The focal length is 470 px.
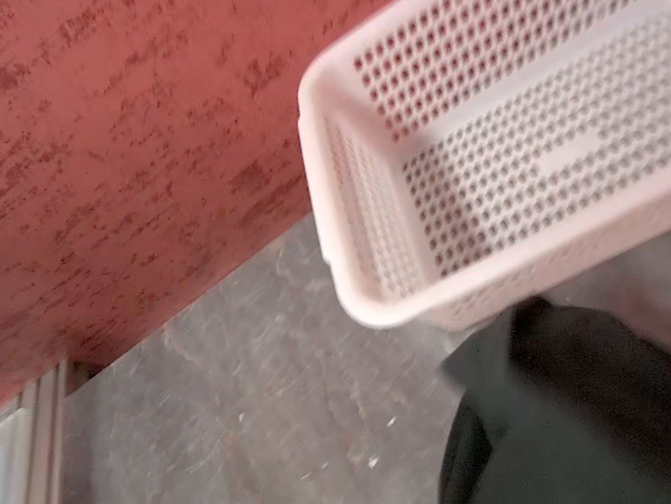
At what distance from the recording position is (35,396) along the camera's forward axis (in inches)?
23.29

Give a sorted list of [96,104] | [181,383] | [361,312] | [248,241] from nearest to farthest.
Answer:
[361,312], [96,104], [181,383], [248,241]

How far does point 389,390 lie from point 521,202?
0.176 m

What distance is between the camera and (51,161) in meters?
0.451

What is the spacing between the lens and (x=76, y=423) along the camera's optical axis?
1.729 ft

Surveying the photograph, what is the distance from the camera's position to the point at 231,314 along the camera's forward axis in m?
0.485

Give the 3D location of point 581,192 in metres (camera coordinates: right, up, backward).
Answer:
(0.186, 0.042, -0.339)

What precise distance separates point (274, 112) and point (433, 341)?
27.1 centimetres

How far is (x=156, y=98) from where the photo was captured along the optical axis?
1.460 feet

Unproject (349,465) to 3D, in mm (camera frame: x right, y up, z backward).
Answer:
(11, -148, -333)

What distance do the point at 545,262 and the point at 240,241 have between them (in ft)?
1.244

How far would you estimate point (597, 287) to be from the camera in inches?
11.87

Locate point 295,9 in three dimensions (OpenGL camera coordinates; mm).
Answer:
(-31, 196, -435)

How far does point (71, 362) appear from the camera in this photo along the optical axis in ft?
1.962

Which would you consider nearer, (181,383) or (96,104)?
(96,104)

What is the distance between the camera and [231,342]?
1.526ft

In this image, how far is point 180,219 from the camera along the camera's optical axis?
52.4 cm

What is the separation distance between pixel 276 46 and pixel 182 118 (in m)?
0.106

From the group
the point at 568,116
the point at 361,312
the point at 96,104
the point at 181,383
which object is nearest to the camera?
the point at 361,312

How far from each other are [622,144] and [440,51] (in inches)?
6.59

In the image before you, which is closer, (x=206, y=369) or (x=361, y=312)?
(x=361, y=312)

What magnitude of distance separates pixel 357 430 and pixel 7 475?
0.439 meters
